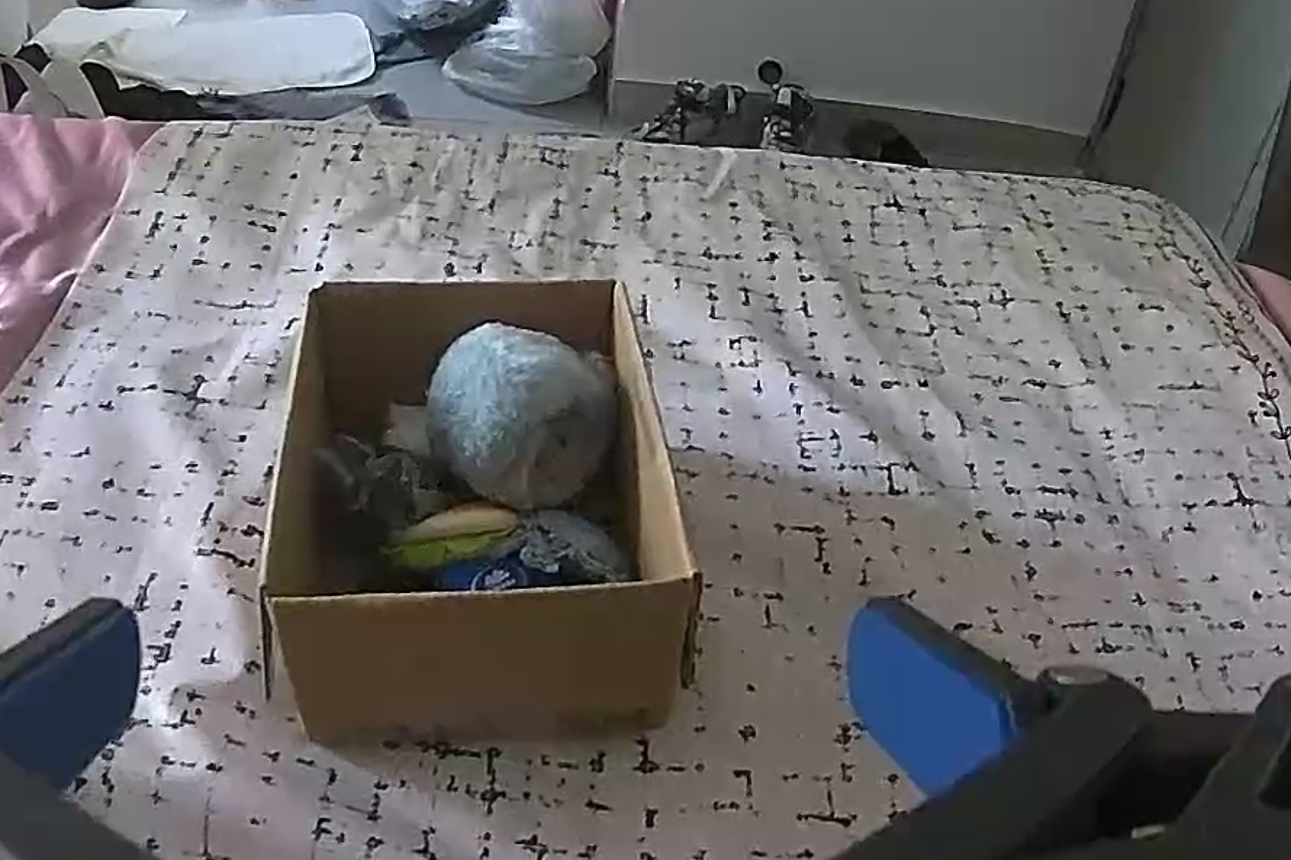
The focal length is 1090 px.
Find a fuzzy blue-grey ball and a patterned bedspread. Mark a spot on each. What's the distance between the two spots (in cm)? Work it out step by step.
Fuzzy blue-grey ball: pixel (524, 406), depth ≈ 48.4 cm
Patterned bedspread: pixel (1016, 406), depth ≈ 64.0 cm
Offset across the image ≈ 32.0 cm
Depth offset = 64.0 - 48.4 = 15.6 cm
Straight-line distance = √(offset across the image² + depth offset²) = √(32.0² + 15.6²) = 35.6 cm
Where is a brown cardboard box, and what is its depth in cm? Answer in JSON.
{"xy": [556, 662], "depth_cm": 39.6}
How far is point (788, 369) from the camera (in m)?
0.652
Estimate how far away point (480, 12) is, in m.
1.877
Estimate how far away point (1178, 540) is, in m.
0.554
